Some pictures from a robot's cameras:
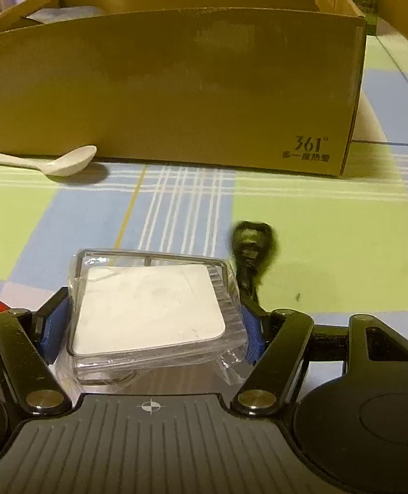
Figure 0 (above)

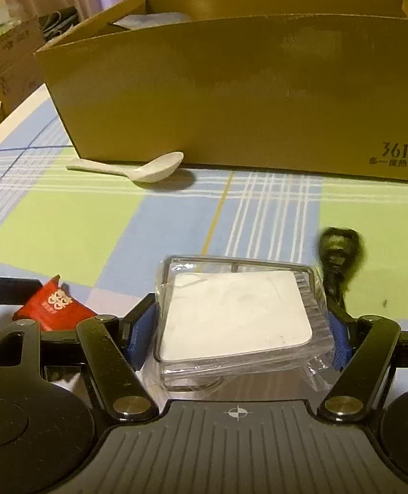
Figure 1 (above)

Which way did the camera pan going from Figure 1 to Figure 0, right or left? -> right
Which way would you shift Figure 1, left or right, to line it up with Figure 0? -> left
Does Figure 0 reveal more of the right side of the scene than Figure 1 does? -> yes
